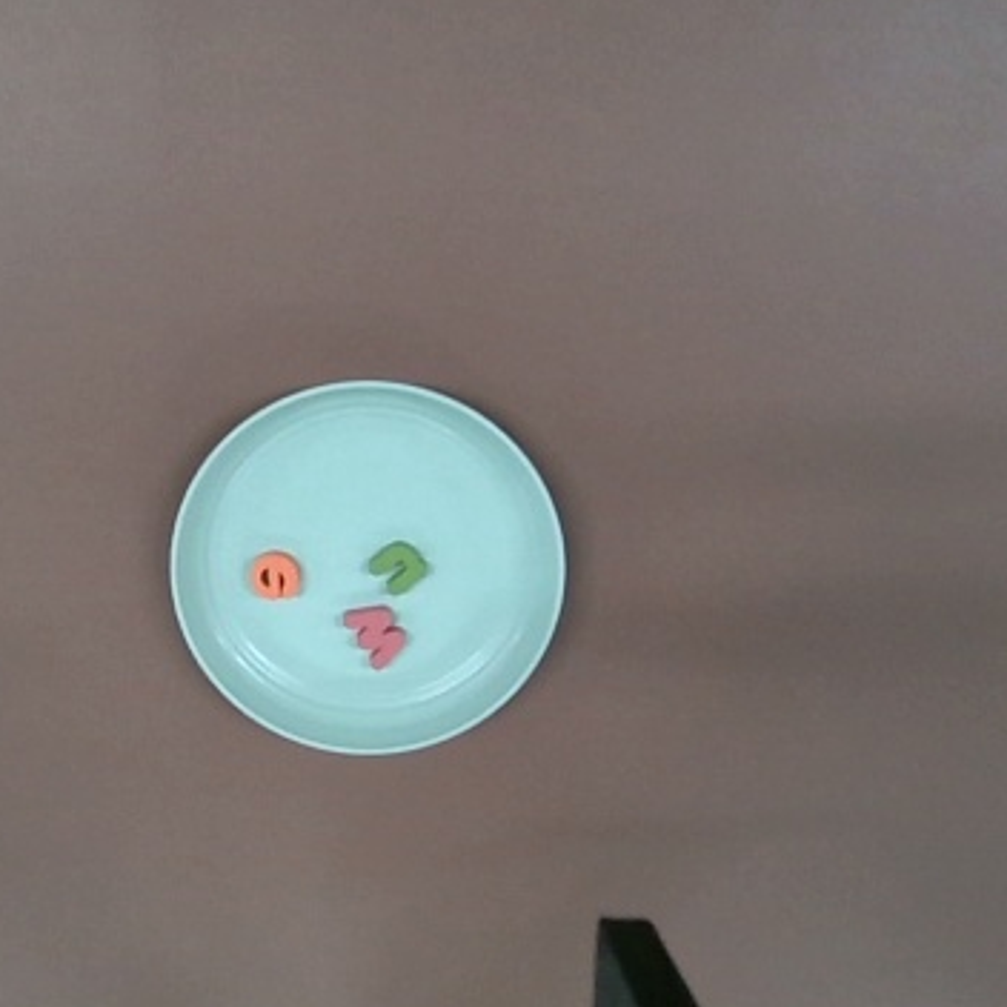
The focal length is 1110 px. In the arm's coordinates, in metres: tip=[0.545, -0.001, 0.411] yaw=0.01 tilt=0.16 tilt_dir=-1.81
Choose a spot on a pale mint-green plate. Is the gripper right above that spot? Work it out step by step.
Pale mint-green plate: at (341, 470)
Where the gripper would land: (355, 439)
Error right in the image ≈ -0.007 m
Error up in the image ≈ -0.017 m
Image right, in the arm's axes = (cos(yaw), sin(yaw)) = (cos(0.01), sin(0.01)) = (1.000, 0.010)
Image up, in the arm's axes = (-sin(yaw), cos(yaw)) = (-0.010, 1.000)
Move = error right * image right + error up * image up = -0.007 * (1.000, 0.010) + (-0.017) * (-0.010, 1.000) = (-0.007, -0.017) m
Target = tip + move = (0.545, -0.001) + (-0.007, -0.017) = (0.538, -0.018) m
Length of the move = sqrt((-0.007)^2 + (-0.017)^2) = 0.018 m
Lined up (within 0.02 m)? 0.018 < 0.02, so yes
